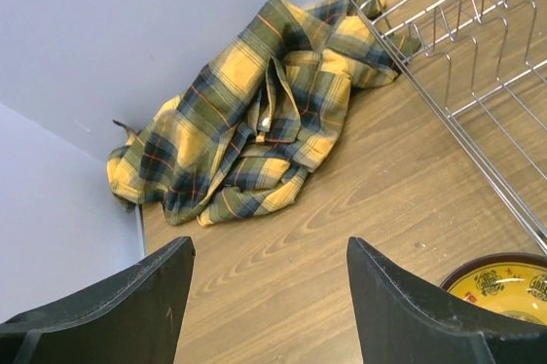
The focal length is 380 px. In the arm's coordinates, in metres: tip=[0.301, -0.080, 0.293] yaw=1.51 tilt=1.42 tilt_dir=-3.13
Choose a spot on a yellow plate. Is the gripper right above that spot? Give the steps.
Yellow plate: at (518, 285)
Spot straight below the gripper: (413, 347)
Offset right in the image ~ 0.101 m
Offset up in the image ~ 0.043 m
Image right, in the arm's axes = (cos(yaw), sin(yaw)) = (cos(1.51), sin(1.51)) = (0.061, 0.998)
Image up, in the arm's axes = (-sin(yaw), cos(yaw)) = (-0.998, 0.061)
Move = offset right * image right + offset up * image up = 0.101 * (0.061, 0.998) + 0.043 * (-0.998, 0.061) = (-0.037, 0.103) m
Goal = tip + move = (0.301, -0.080) + (-0.037, 0.103) = (0.264, 0.023) m
Length of the move = sqrt((-0.037)**2 + 0.103**2) = 0.109 m
Lined up (within 0.02 m)? 0.109 >= 0.02, so no
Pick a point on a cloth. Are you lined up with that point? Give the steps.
Cloth: at (230, 149)
Spot straight below the gripper: (413, 347)
Offset right in the image ~ -0.201 m
Offset up in the image ~ 0.276 m
Image right, in the arm's axes = (cos(yaw), sin(yaw)) = (cos(1.51), sin(1.51)) = (0.061, 0.998)
Image up, in the arm's axes = (-sin(yaw), cos(yaw)) = (-0.998, 0.061)
Move = offset right * image right + offset up * image up = -0.201 * (0.061, 0.998) + 0.276 * (-0.998, 0.061) = (-0.288, -0.184) m
Goal = tip + move = (0.301, -0.080) + (-0.288, -0.184) = (0.013, -0.264) m
Length of the move = sqrt((-0.288)**2 + (-0.184)**2) = 0.342 m
Lined up (within 0.02 m)? 0.342 >= 0.02, so no
